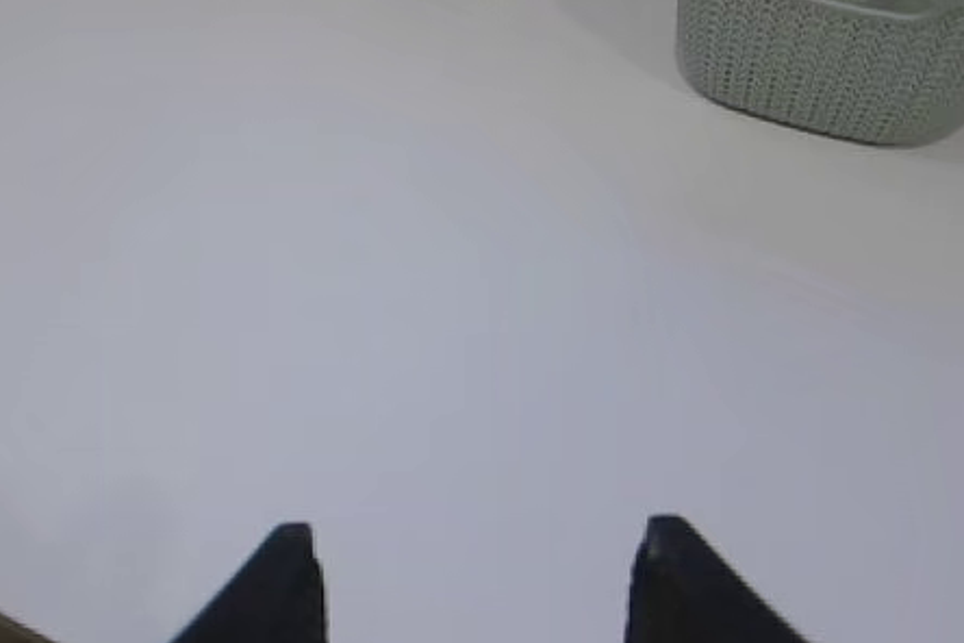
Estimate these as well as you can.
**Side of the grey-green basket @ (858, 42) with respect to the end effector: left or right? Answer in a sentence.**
The grey-green basket is positioned to the gripper's right.

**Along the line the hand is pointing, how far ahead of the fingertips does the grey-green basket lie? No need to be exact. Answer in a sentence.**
The forward offset of the grey-green basket from the gripper's fingertips along the approach axis is 0.34 meters.

